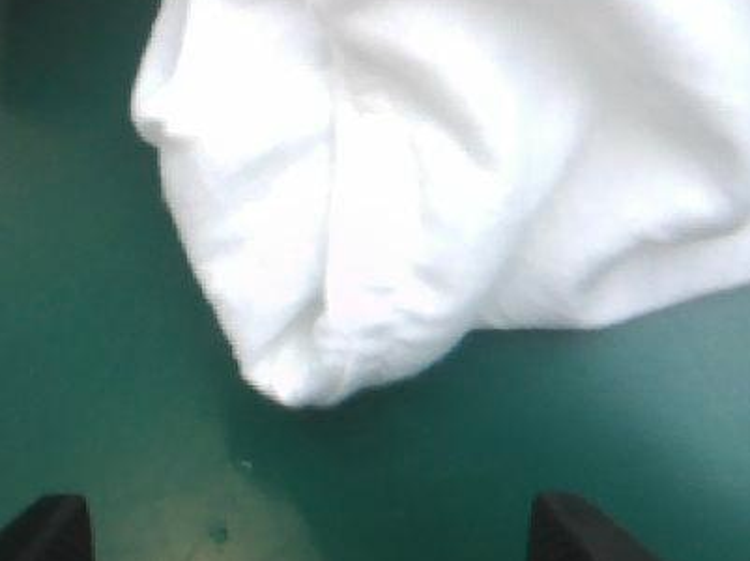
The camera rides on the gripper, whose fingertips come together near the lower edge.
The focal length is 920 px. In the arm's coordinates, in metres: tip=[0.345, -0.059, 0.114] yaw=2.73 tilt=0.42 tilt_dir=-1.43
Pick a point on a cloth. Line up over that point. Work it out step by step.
Cloth: at (432, 128)
Where the gripper would land: (367, 500)
Gap right in the image ≈ 0.015 m
Gap up in the image ≈ 0.059 m
Image right, in the arm's axes = (cos(yaw), sin(yaw)) = (cos(2.73), sin(2.73)) = (-0.916, 0.400)
Image up, in the arm's axes = (-sin(yaw), cos(yaw)) = (-0.400, -0.916)
Move = gap right × image right + gap up × image up = 0.015 × (-0.916, 0.400) + 0.059 × (-0.400, -0.916) = (-0.037, -0.048) m
New position = tip + move = (0.345, -0.059) + (-0.037, -0.048) = (0.308, -0.107) m
Length of the move = √((-0.037)² + (-0.048)²) = 0.061 m
Lined up already (within 0.02 m)? 0.061 ≥ 0.02, so no
